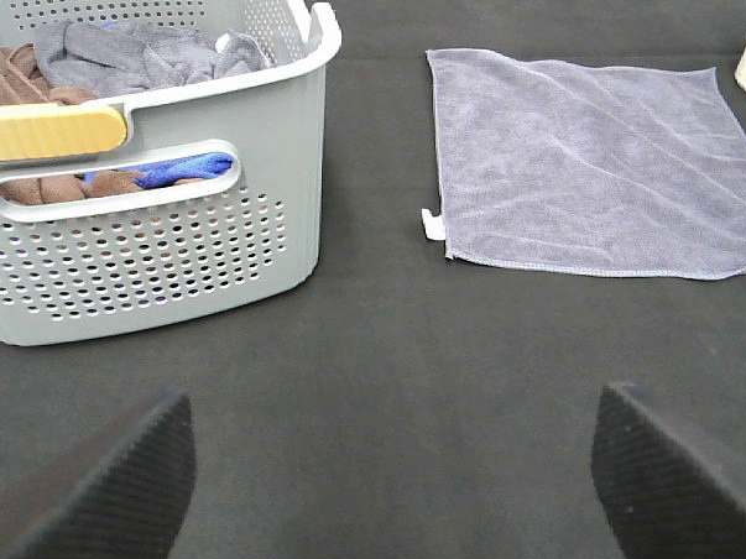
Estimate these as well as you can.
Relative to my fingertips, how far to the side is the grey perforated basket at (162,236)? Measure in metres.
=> My estimate is 0.13 m to the left.
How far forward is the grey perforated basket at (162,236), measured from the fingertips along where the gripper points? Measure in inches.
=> The grey perforated basket at (162,236) is 10 in ahead.
